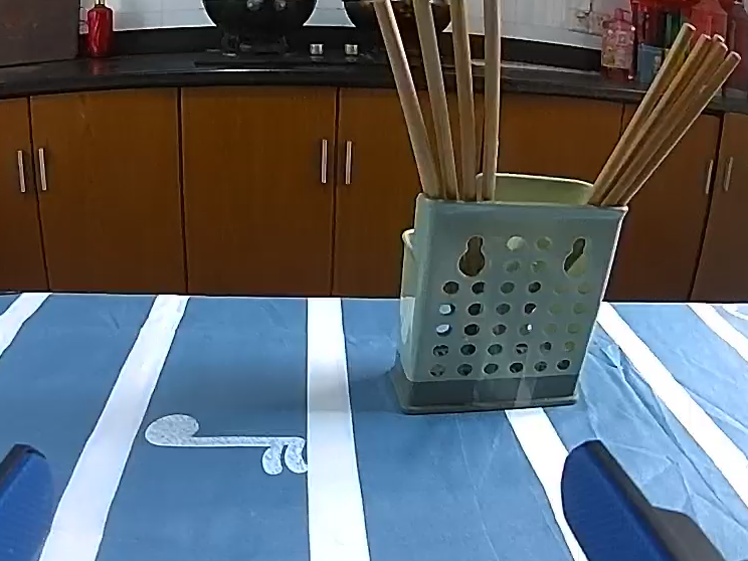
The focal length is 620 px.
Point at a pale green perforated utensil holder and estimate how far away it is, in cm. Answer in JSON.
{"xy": [504, 281], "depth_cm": 35.9}
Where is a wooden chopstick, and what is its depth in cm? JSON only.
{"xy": [403, 76], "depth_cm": 28.7}
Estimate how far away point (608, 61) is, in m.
1.92
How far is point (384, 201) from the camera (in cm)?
156.2
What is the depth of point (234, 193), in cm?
152.1
